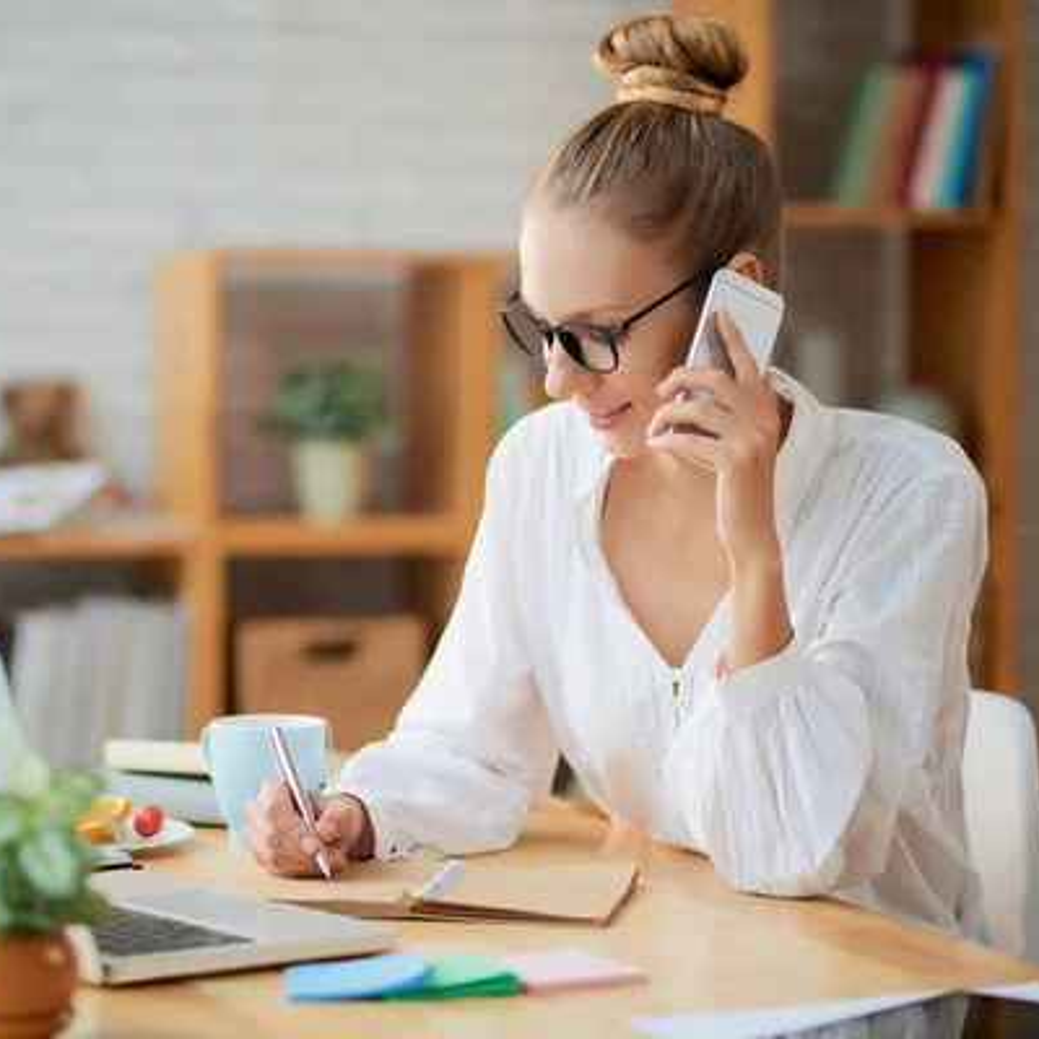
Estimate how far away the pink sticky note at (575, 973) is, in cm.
238.1
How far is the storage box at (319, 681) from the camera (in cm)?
454.3
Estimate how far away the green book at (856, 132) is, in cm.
477.4
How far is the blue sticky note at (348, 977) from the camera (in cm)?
234.8
